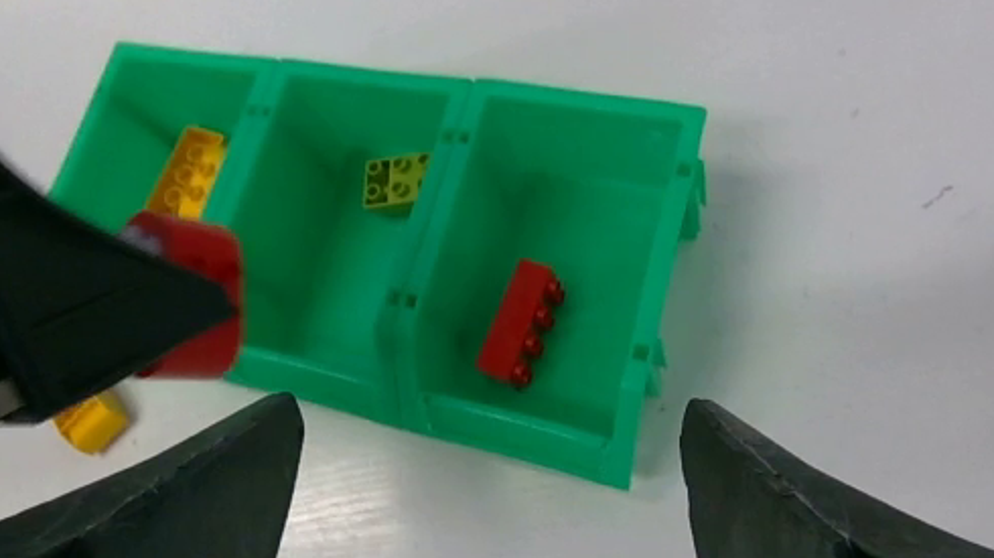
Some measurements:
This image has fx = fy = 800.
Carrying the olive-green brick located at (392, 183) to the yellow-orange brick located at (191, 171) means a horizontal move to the left in the frame.
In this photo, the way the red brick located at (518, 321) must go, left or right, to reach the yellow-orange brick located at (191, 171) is left.
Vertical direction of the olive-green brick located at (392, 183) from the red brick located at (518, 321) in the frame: up
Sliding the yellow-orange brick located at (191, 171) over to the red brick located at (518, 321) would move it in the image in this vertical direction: down.
